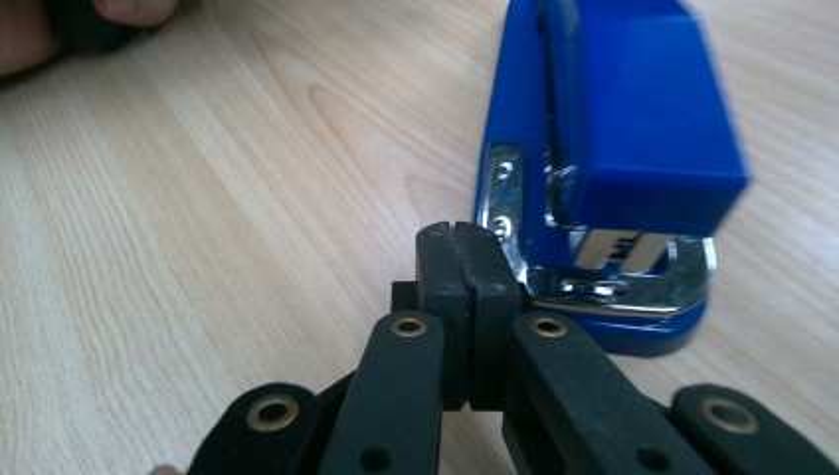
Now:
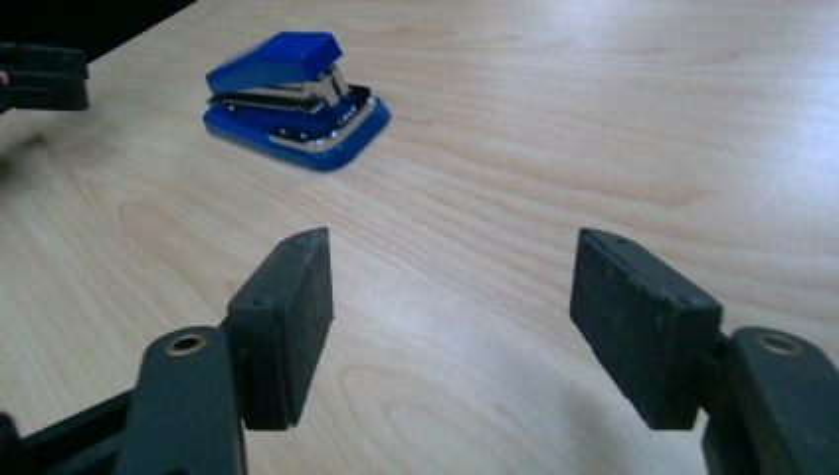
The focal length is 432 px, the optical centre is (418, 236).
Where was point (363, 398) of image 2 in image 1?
out of view
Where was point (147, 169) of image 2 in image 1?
[436, 107]
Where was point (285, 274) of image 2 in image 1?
on the gripper
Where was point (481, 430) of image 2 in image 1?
out of view
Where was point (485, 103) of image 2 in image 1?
out of view
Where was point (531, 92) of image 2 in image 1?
out of view
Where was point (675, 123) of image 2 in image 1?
out of view
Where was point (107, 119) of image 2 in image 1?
out of view
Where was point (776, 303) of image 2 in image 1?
out of view
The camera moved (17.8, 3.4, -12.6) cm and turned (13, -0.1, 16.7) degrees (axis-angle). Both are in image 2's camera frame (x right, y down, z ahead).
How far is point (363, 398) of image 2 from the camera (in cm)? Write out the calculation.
Same point in image 1: out of view, so can't triangulate
Depth ≈ 14.1 cm
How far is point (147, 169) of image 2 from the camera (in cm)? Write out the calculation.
Same point in image 1: (436, 107)
Lens distortion: small
Without the rotation = (436, 107) rotated by (-13, 0.1, -16.7) degrees = (414, 207)
Shift in x = 414 − 147 = 267 px
Pixels from centre = 414 − 418 = -4 px
Depth = (focal length × move right − pixels from centre × move ahead) ÷ shift = (432 × 17.8 − (-4) × (-12.6)) ÷ 267 = (7689.6 − 50.4) ÷ 267 = 7639.2 ÷ 267 = 28.6 cm
